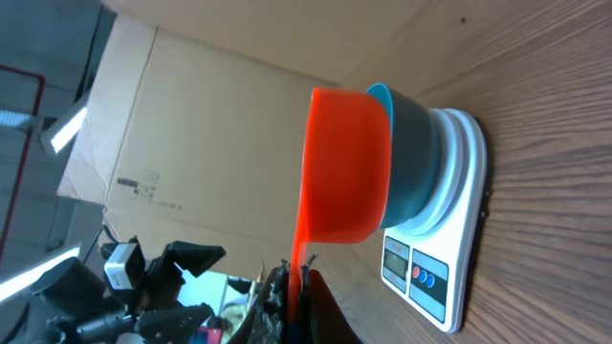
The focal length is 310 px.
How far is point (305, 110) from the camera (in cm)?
109.7
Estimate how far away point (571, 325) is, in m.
0.194
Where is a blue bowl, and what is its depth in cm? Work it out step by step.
Position in the image: (415, 143)
Endpoints: (401, 94), (413, 216)
Apparent span = √((413 − 401)² + (216 − 94)²) = 123 px
Real span ≈ 12.1 cm
Depth = focal length × real span / apparent span = 310 × 12.1 / 123 = 30.5 cm
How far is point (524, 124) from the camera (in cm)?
26.5
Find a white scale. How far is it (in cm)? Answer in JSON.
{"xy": [427, 243], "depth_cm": 32.1}
